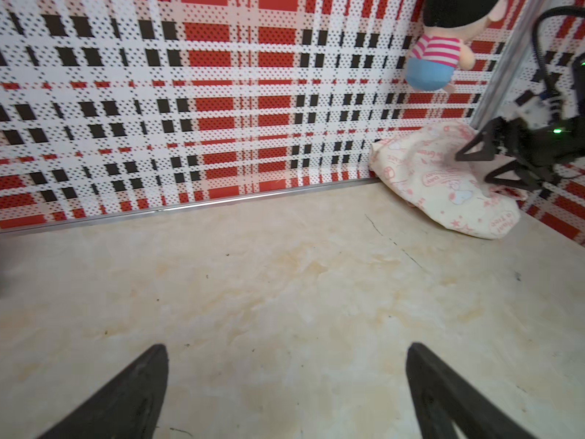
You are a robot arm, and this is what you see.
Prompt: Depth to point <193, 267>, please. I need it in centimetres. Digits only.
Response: 37.2

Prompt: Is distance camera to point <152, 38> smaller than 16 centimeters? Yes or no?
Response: No

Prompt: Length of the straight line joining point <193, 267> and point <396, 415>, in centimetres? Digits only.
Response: 30.3

